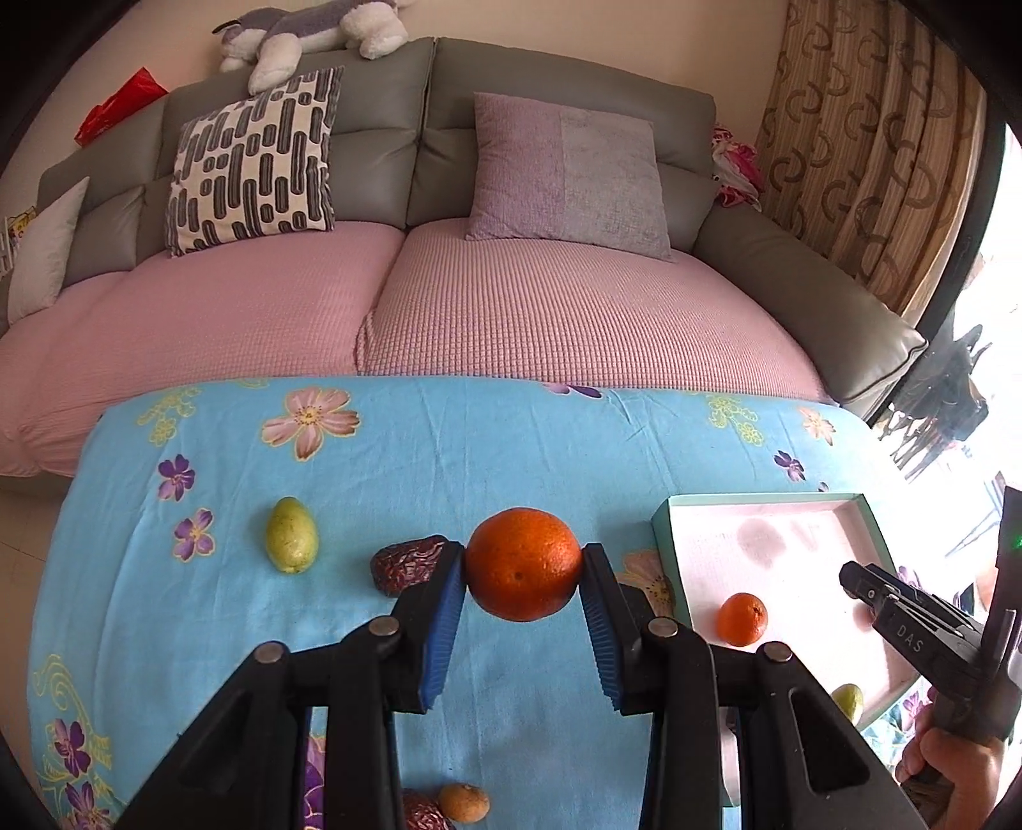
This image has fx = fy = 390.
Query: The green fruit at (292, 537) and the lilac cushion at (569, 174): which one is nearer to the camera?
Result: green fruit
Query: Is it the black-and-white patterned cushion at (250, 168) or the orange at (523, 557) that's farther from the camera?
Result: black-and-white patterned cushion
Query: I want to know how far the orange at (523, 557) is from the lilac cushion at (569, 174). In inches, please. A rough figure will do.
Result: 29
